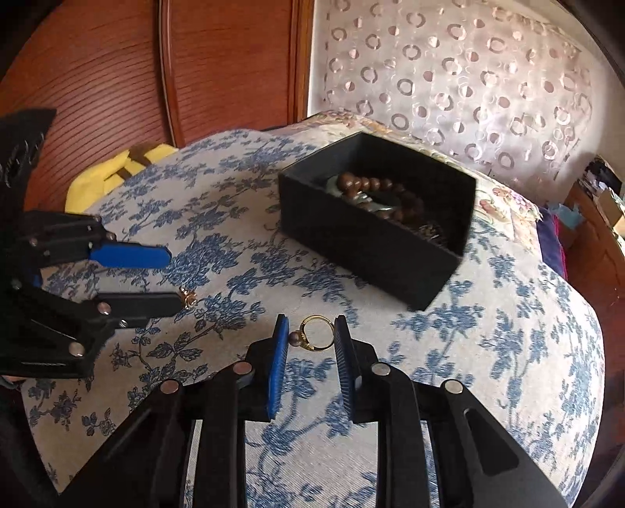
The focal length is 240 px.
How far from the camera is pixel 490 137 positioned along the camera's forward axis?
1278 millimetres

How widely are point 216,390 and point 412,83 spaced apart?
211.8cm

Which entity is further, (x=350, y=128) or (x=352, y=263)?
(x=350, y=128)

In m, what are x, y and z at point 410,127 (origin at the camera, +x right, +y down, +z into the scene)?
(0.824, -1.129, 1.644)

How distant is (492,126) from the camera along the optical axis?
1.205 metres

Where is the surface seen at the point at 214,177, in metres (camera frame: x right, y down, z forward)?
(-0.116, -0.102, 0.257)

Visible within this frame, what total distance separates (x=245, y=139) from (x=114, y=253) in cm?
29.0

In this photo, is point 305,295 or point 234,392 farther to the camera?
point 305,295

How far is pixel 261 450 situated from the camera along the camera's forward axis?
0.312 feet

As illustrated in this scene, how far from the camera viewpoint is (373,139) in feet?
0.701

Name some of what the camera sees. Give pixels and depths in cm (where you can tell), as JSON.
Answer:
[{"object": "open black box", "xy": [363, 243], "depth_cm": 14.6}, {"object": "yellow cloth", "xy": [113, 172]}, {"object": "wooden wardrobe", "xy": [117, 70]}, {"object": "brown bead bracelet", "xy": [375, 187]}, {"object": "dark bead", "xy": [313, 334], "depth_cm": 14.0}]

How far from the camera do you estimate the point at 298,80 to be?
1045 mm

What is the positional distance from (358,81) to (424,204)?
2.057 m

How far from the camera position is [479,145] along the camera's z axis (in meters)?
1.380

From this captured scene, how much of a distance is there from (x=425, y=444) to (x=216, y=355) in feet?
0.442

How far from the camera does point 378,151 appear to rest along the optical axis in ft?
0.713

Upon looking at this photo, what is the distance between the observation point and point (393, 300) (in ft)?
0.520
